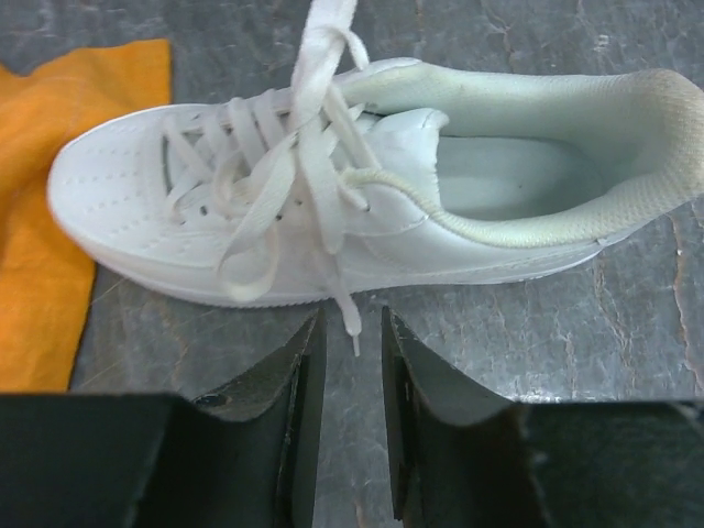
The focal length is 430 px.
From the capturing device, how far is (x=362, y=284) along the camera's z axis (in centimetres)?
19.1

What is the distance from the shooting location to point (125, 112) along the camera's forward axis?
23.7 cm

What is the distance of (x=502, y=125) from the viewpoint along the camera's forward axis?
17.4 centimetres

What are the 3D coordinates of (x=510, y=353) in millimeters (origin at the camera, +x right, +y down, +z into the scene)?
(83, 48, 234)

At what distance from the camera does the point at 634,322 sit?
0.758 ft

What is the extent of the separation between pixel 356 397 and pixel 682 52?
266 mm

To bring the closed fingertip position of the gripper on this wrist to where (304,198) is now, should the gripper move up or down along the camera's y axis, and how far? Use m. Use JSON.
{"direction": "up", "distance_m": 0.042}

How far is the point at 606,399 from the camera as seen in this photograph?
22.9 cm

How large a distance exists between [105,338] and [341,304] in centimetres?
14.9

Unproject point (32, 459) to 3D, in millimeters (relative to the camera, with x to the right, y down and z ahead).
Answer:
(-24, 14, 31)

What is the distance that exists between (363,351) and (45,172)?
19.1 cm

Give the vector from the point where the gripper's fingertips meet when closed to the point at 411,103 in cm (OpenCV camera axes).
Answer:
(2.0, -7.5, 0.0)

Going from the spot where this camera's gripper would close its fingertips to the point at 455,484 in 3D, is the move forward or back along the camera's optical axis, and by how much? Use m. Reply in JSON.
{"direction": "back", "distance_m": 0.094}

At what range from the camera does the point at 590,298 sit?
234 millimetres

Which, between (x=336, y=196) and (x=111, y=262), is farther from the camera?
(x=111, y=262)

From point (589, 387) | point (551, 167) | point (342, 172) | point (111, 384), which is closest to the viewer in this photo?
point (342, 172)

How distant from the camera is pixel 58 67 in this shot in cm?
24.8

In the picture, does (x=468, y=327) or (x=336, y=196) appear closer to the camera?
(x=336, y=196)

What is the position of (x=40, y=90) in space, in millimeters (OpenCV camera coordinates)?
(-164, -90, 220)

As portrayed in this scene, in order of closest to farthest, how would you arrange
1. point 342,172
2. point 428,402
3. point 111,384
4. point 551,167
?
point 428,402, point 342,172, point 551,167, point 111,384

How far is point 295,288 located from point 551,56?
0.196 metres

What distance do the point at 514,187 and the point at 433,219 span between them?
9.0 centimetres

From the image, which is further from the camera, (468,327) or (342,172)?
(468,327)

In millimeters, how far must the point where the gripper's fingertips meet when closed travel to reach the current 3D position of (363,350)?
96

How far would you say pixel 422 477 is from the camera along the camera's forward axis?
0.214ft

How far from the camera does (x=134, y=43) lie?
0.861 feet

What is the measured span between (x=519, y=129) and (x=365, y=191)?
0.081m
